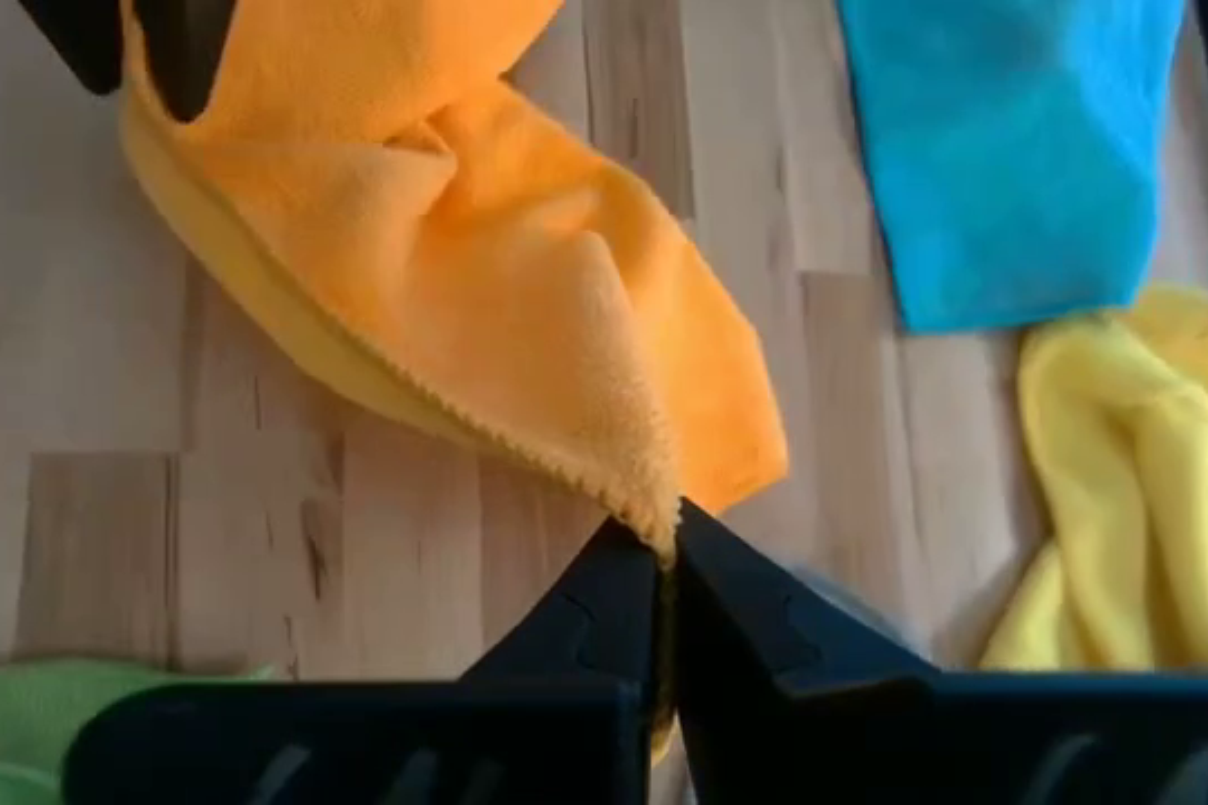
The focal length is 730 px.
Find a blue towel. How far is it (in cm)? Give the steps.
Position in the image: (1010, 86)
Edge pixels: (869, 166), (1155, 166)
Apparent span = 1155 - 869 = 286 px
Real span: about 12.9 cm
Depth = focal length * real span / apparent span = 730 * 12.9 / 286 = 32.9 cm
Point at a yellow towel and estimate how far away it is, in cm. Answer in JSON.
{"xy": [1157, 425], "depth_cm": 30.3}
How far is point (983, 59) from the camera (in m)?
0.315
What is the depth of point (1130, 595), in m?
0.298
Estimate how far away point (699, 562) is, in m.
0.082
